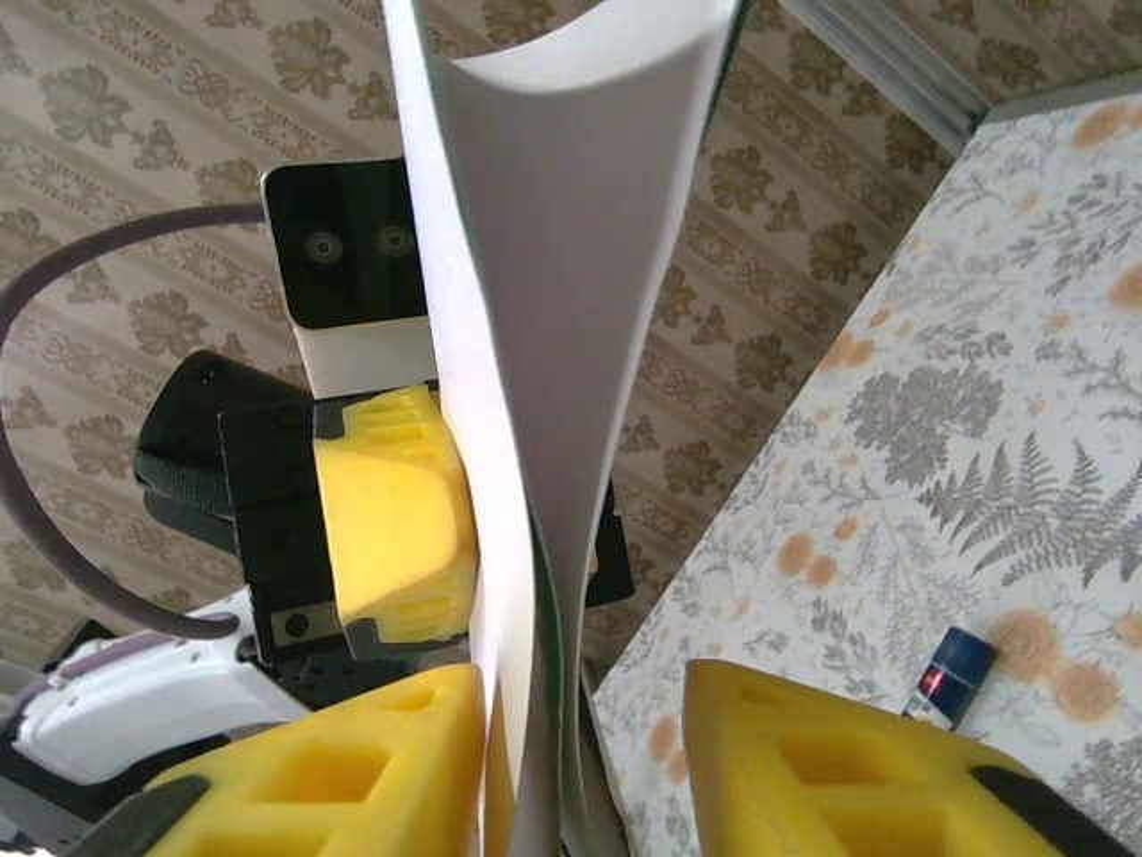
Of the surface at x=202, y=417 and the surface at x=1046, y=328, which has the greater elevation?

Of the surface at x=202, y=417 and the surface at x=1046, y=328, the surface at x=202, y=417 is higher.

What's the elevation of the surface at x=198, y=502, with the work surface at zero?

Measured up from the work surface, the surface at x=198, y=502 is at 39.9 centimeters.

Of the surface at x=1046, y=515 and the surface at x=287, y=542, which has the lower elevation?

Of the surface at x=1046, y=515 and the surface at x=287, y=542, the surface at x=1046, y=515 is lower.

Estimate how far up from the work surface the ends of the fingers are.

The fingertips are 32.5 centimeters off the work surface.

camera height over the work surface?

The camera is 36.9 centimeters above the work surface.

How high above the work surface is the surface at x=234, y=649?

Relative to the work surface, the height of the surface at x=234, y=649 is 36.2 centimeters.

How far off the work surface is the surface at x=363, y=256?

The surface at x=363, y=256 is 38.6 centimeters above the work surface.

